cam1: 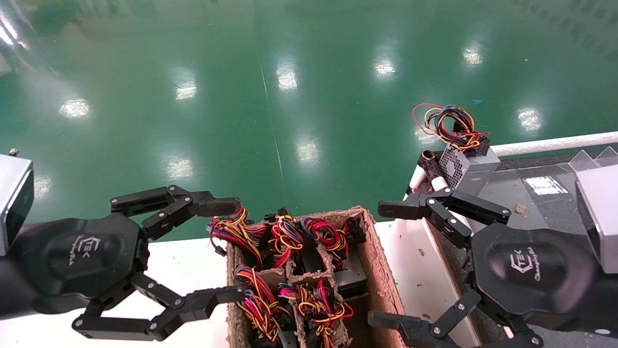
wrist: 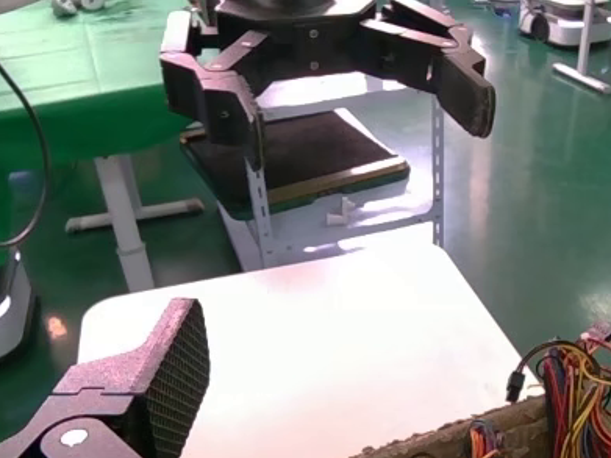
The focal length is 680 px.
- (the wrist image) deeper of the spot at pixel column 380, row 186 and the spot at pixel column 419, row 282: The spot at pixel column 380, row 186
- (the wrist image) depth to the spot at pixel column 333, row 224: 1.66 m
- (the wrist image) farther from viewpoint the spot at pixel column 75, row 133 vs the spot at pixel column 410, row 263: The spot at pixel column 75, row 133
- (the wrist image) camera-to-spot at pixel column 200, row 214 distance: 2.29 m
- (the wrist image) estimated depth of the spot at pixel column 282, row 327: 0.93 m
